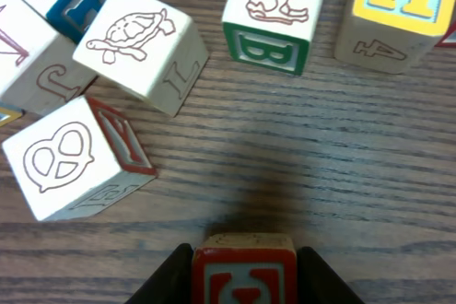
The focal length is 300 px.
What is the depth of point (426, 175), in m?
0.112
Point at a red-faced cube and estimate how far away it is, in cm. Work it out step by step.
Position in the image: (243, 269)
Endpoints: (192, 275), (296, 275)
Size in the image = 296 - 192 = 104 px
True size ≈ 2.8 cm
Depth = focal length * true size / size in the image = 300 * 2.8 / 104 = 8.1 cm
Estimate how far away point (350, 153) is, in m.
0.115
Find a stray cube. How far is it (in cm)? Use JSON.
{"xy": [77, 158], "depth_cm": 9.1}
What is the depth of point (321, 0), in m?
0.093
